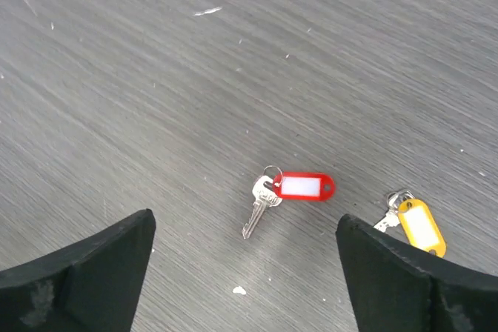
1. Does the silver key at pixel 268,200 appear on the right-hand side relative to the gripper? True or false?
true
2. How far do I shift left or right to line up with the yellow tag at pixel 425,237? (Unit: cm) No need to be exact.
13 cm right
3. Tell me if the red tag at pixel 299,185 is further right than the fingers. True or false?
true
